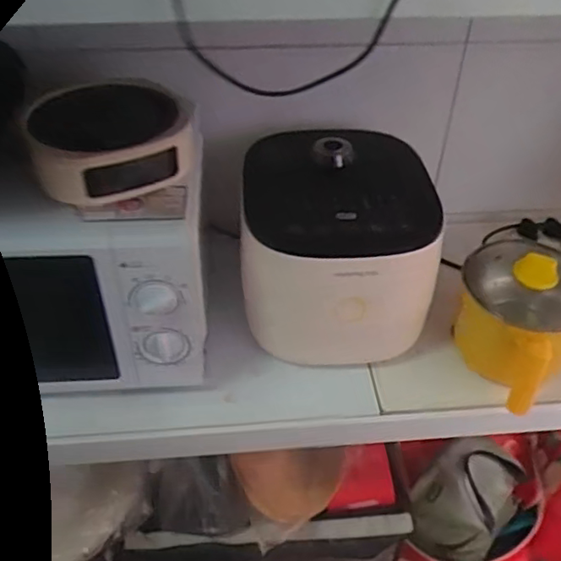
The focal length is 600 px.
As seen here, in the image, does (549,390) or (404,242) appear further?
(549,390)

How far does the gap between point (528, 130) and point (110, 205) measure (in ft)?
2.379

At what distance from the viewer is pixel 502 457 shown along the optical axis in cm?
121.0

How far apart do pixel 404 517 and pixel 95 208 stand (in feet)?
2.347

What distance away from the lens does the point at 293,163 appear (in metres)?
0.834

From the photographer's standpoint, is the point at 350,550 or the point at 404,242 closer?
the point at 404,242

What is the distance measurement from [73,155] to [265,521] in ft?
2.082

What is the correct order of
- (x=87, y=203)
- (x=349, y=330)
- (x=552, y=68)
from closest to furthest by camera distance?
(x=87, y=203)
(x=349, y=330)
(x=552, y=68)

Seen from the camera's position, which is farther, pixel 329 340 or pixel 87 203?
pixel 329 340

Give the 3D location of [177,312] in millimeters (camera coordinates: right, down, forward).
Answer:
(-117, 36, 683)

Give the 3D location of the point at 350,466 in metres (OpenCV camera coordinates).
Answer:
(0.118, 0.315, 1.013)

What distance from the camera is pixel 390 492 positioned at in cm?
100.8

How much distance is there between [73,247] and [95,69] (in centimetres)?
35.2

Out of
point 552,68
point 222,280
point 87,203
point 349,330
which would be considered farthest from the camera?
point 222,280

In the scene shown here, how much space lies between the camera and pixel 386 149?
0.806 metres

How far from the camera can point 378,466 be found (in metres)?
1.013

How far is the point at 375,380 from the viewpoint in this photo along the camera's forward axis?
0.823m

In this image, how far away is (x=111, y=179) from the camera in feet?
2.016

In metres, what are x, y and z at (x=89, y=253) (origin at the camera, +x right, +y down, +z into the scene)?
(-0.197, -0.027, 0.618)

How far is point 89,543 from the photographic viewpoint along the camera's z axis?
0.854 metres

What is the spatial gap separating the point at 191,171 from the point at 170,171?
0.037m

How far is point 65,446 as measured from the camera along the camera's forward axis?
0.738m

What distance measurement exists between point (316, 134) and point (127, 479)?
1.863 ft
